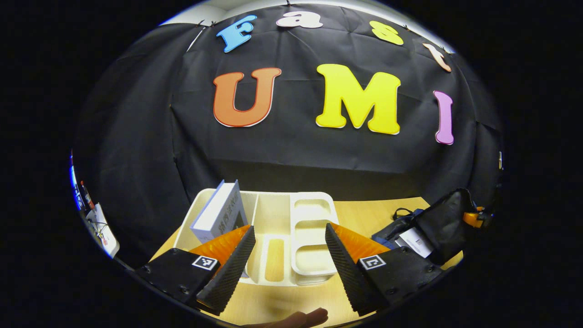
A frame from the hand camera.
A string stretched from the surface at [355, 90] to the cream bookshelf near [292, 237] would measure 556 millimetres.
Seen from the camera, the cream bookshelf near [292, 237] lies at a depth of 236 millimetres.
When the surface at [256, 108] and the surface at [355, 90] are compared by camera distance, the farther is the surface at [256, 108].
The surface at [185, 118] lies at roughly 524 millimetres from the camera.
Measured from the camera, the surface at [174, 151] sits behind the surface at [352, 238] by 473 millimetres.
The distance between the lens and the surface at [320, 69] is 424 millimetres.
Judging by eye, the surface at [183, 177] is 637 millimetres from the camera.
